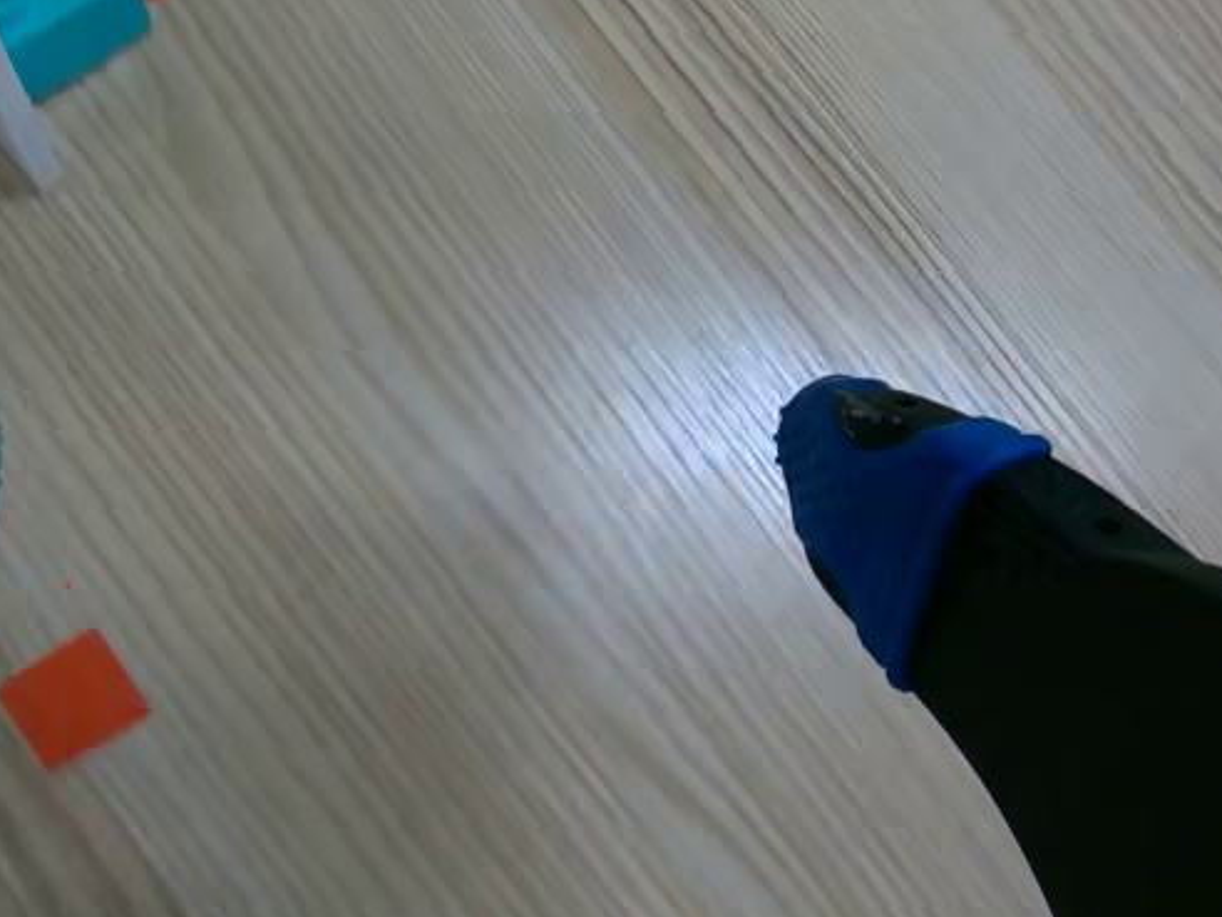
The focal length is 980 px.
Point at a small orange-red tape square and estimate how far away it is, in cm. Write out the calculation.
Location: (75, 699)
Endpoints: (22, 732), (122, 667)
Size in the image = sqrt((122 - 22)^2 + (732 - 667)^2) = 119 px
Physical size: about 2.1 cm
Depth = focal length * physical size / size in the image = 980 * 2.1 / 119 = 17.3 cm
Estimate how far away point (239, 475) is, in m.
0.19
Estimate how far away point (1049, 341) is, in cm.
22.0
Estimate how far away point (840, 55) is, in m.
0.23
